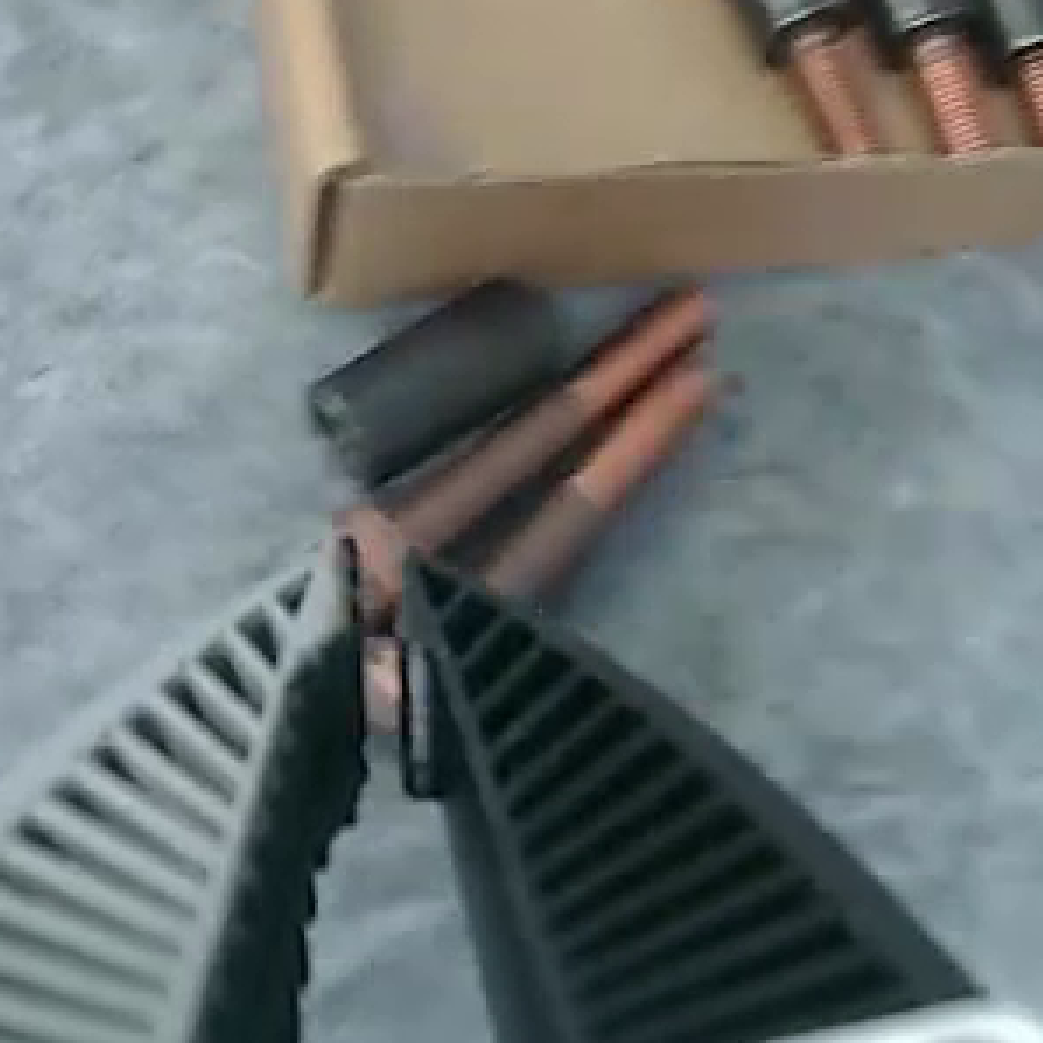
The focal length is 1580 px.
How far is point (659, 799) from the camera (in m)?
0.105
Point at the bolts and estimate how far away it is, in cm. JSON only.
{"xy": [628, 460], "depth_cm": 22.9}
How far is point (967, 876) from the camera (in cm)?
22.4
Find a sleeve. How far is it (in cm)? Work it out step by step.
Location: (432, 365)
Endpoints: (326, 448), (557, 309)
Apparent size = √((557 − 326)² + (448 − 309)²) = 270 px
Real size ≈ 4.0 cm
Depth = focal length × real size ÷ apparent size = 1580 × 4.0 ÷ 270 = 23.4 cm
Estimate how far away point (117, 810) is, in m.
0.102
